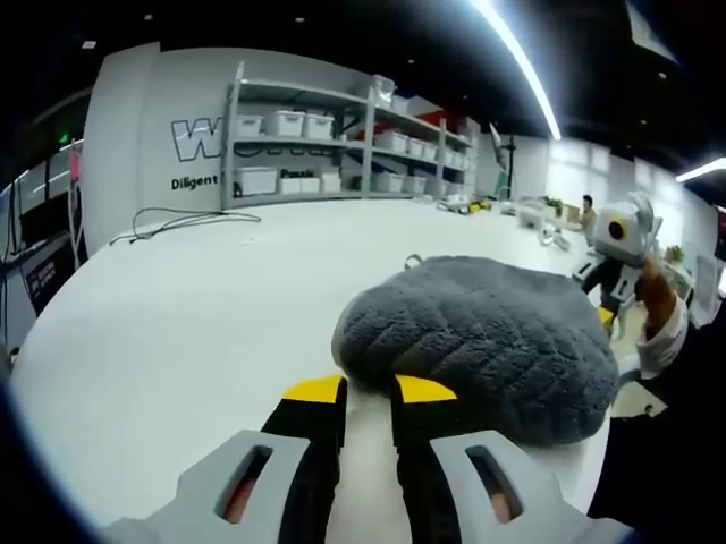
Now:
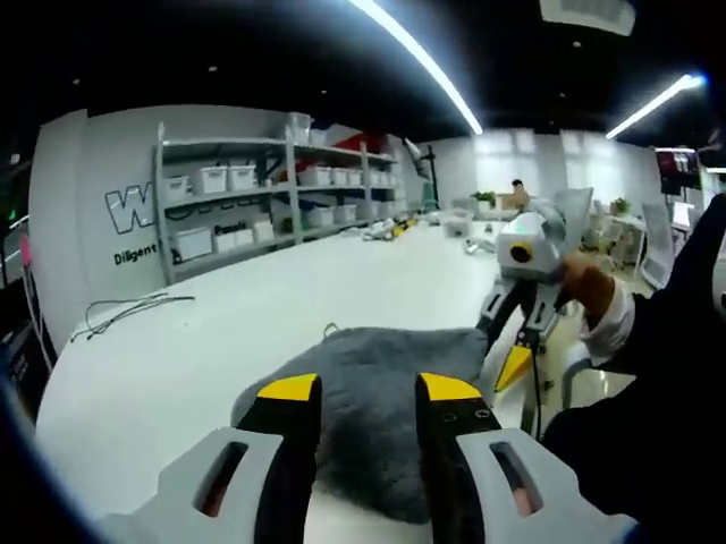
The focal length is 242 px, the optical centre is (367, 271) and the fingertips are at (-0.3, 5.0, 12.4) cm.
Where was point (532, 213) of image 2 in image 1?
[627, 203]
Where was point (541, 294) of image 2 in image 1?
[625, 273]
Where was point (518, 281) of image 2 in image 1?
[608, 258]
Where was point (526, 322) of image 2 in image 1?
[609, 294]
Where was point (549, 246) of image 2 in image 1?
[639, 232]
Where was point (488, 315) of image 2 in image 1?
[579, 276]
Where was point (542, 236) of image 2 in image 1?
[636, 221]
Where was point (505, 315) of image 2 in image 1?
[590, 285]
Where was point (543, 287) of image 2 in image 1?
[627, 268]
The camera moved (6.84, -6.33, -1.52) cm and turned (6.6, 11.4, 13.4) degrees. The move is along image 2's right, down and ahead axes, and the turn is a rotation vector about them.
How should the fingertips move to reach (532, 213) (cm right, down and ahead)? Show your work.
Same point in image 1: (627, 203)
Lens distortion: too large to triangulate
Depth by eye ≈ 21.0 cm
Right of the camera ≈ 17.8 cm
Down from the camera ≈ -6.2 cm
Offset = (right, down, depth) - fingertips = (17.8, -6.2, 21.0) - (-0.3, 5.0, 12.4) = (18.1, -11.2, 8.6) cm
If I closed now, would that point be between the fingertips? no
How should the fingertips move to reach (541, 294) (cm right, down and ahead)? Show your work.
Same point in image 1: (625, 273)
Lens distortion: too large to triangulate
Depth by eye ≈ 20.8 cm
Right of the camera ≈ 18.7 cm
Down from the camera ≈ 2.4 cm
Offset = (right, down, depth) - fingertips = (18.7, 2.4, 20.8) - (-0.3, 5.0, 12.4) = (19.0, -2.6, 8.4) cm
If I closed now, would that point be between the fingertips? no
